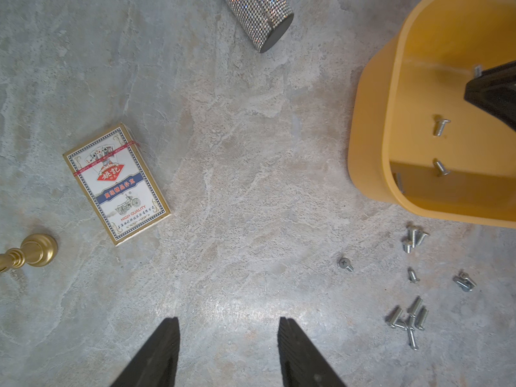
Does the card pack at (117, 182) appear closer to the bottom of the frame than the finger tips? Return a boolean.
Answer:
false
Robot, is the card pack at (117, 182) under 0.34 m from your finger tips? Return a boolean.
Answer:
true
